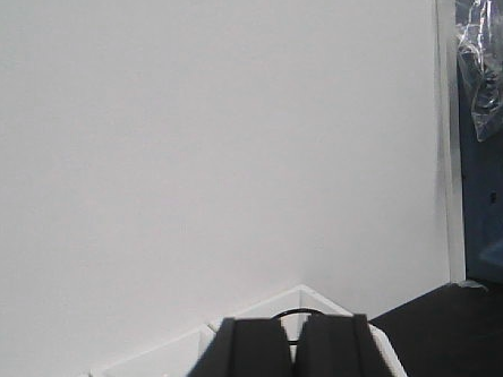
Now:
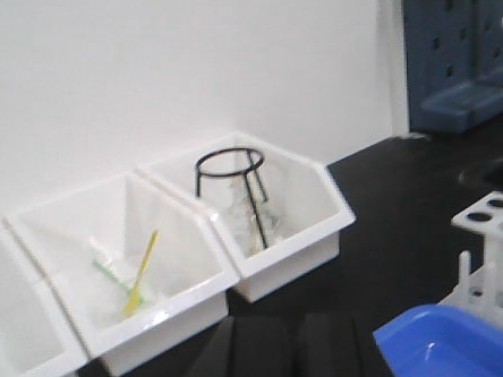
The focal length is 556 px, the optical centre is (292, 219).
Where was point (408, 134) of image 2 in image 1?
[465, 282]
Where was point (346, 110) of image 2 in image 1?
[404, 260]
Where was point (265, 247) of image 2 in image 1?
out of view
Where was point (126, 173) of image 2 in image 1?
[199, 329]
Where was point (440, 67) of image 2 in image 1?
[496, 219]
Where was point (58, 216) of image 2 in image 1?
[136, 371]
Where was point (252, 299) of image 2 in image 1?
out of view
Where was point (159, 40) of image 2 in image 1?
[237, 211]
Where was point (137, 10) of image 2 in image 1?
[220, 188]
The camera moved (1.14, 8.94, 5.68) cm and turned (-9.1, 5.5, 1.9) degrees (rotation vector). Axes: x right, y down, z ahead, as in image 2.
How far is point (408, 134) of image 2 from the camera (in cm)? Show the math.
In image 1: (465, 282)
Lens distortion: small
Without the rotation = (465, 282) rotated by (9.1, -5.5, -1.9) degrees = (408, 188)
Disparity in y = 188 - 134 = 54 px
Pixels from centre = 188 - 219 = -31 px
Depth = (focal length * move down - pixels from centre * move ahead) / disparity = (556 * 8.94 - (-31) * 5.68) / 54 = (4970.64 - (-176.08)) / 54 = 5146.72 / 54 = 95.3 cm
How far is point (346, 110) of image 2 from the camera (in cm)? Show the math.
In image 1: (404, 260)
Lens distortion: small
Without the rotation = (404, 260) rotated by (9.1, -5.5, -1.9) degrees = (349, 169)
Disparity in y = 169 - 110 = 59 px
Pixels from centre = 169 - 219 = -50 px
Depth = (focal length * move down - pixels from centre * move ahead) / disparity = (556 * 8.94 - (-50) * 5.68) / 59 = (4970.64 - (-284)) / 59 = 5254.64 / 59 = 89.1 cm
